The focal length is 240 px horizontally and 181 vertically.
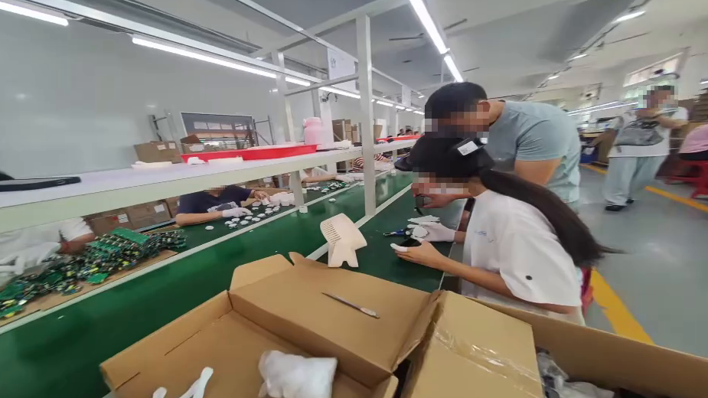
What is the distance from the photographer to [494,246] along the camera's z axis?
28.04 inches

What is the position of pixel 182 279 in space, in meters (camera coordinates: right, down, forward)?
(-0.759, 0.480, 0.953)

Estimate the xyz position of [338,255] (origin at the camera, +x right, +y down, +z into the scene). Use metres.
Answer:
(-0.051, 0.219, 0.726)

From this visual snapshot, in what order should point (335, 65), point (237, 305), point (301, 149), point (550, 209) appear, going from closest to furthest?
point (237, 305) < point (550, 209) < point (301, 149) < point (335, 65)

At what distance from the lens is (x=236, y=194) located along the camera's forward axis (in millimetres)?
1546

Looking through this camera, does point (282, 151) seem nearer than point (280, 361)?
No

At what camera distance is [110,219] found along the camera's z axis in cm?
254.2

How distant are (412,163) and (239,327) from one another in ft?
2.506

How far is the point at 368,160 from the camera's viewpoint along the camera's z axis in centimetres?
117.0

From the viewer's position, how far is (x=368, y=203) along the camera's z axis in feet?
4.159

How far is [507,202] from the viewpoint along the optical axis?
0.644 meters

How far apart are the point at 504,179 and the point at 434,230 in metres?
0.368

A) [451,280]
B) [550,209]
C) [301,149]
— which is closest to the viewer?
[550,209]

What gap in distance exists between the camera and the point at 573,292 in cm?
66.5

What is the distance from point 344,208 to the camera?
6.910m

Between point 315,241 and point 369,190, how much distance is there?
553 millimetres

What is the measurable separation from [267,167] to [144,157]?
10.332 ft

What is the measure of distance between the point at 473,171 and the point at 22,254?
137.0 centimetres

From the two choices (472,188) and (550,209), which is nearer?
(550,209)

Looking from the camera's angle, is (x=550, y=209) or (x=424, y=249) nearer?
(x=550, y=209)

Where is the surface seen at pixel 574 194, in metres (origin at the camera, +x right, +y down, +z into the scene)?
(0.861, -0.026, 1.219)

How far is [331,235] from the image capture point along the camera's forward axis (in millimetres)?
732

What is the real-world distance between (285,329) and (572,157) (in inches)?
49.83
